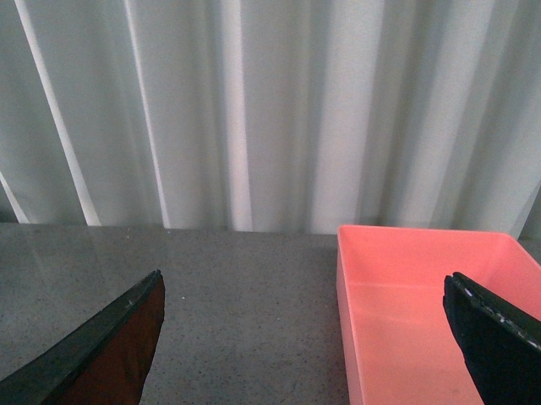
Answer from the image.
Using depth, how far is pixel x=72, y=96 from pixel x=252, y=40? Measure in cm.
31.5 cm

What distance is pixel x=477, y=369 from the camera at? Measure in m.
0.085 m

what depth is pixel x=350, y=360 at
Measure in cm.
34.3 cm

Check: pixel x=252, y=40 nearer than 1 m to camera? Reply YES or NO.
YES

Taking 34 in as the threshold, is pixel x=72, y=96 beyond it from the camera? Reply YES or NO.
NO

